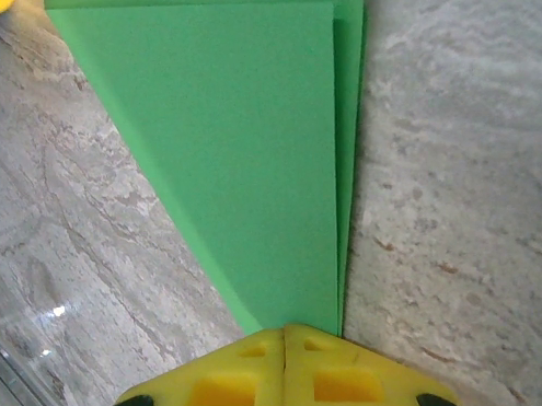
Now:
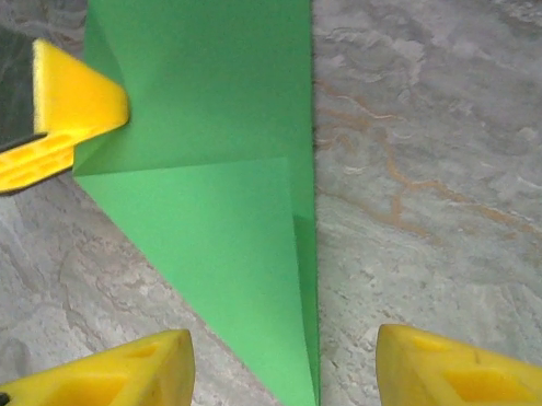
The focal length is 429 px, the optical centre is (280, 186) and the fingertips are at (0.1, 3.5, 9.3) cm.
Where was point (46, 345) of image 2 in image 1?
[62, 269]
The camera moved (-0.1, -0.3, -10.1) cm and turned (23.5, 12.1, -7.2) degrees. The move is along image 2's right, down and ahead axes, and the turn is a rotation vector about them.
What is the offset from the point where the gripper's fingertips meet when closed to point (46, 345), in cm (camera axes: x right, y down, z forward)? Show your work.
In image 1: (62, 269)
Lens distortion: small
Without the rotation = (62, 269) rotated by (-23.5, -12.1, 7.2) degrees = (-155, 466)
Shift in x = -155 − 46 = -201 px
Pixels from centre = -155 − 280 = -435 px
Depth = (focal length × move right − pixels from centre × move ahead) / shift = (429 × (-0.1) − (-435) × (-10.1)) / (-201) = (-42.9 − 4393.5) / (-201) = -4436.4 / (-201) = 22.1 cm
Right of the camera ≈ -12.3 cm
Down from the camera ≈ 8.2 cm
From the fingertips = (right, down, depth) − fingertips = (-12.3, 8.2, 22.1) − (0.1, 3.5, 9.3) = (-12.4, 4.7, 12.8) cm
Would closing now pinch that exact spot? no
